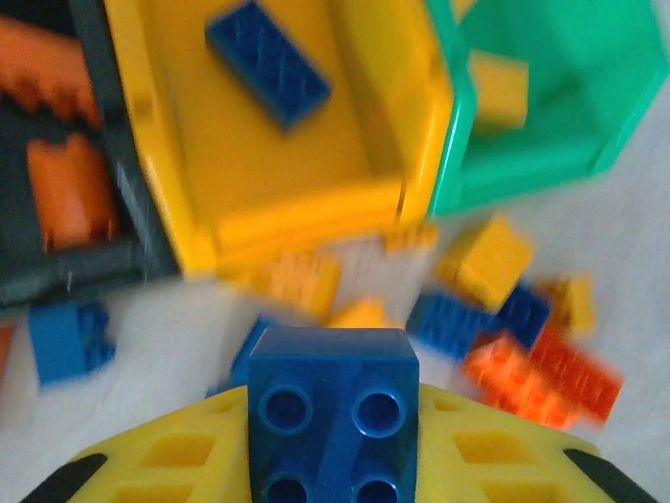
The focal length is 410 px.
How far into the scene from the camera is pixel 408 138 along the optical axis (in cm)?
18.7

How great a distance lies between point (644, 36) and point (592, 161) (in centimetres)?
6.3

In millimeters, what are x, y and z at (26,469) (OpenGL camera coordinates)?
(-141, -101, -190)

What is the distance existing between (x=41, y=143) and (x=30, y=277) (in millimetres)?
78

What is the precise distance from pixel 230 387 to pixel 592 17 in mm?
272

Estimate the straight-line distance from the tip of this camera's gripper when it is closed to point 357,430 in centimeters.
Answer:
2.1

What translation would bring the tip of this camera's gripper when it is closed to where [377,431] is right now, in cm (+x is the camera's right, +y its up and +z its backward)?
(0.8, 0.4, 2.2)

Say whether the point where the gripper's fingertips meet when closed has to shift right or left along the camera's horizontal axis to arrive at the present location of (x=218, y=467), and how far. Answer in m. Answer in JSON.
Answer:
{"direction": "left", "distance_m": 0.017}

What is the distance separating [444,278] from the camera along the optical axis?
237mm

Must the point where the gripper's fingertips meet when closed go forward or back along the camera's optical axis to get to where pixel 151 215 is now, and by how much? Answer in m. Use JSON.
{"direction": "forward", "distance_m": 0.062}

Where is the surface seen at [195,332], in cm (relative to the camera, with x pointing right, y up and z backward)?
(-6.9, -4.1, -21.2)

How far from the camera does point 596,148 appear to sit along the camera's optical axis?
0.225m

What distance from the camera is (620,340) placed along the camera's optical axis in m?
0.268

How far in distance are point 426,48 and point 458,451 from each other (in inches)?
6.05

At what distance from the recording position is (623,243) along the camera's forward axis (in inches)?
10.84

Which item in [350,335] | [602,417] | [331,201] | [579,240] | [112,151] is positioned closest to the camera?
[350,335]

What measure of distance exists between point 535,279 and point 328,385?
22.7cm

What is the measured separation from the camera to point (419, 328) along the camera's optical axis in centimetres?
21.9

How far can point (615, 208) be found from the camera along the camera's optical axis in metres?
0.277

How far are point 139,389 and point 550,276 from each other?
0.248 meters

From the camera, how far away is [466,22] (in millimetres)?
261

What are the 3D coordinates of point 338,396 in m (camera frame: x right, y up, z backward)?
(0.002, -0.025, -0.073)

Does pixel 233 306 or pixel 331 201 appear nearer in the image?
pixel 331 201

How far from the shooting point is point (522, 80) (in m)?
0.227

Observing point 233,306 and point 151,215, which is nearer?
point 151,215

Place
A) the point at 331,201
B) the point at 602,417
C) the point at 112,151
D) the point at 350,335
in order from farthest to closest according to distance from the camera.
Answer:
the point at 602,417
the point at 331,201
the point at 112,151
the point at 350,335
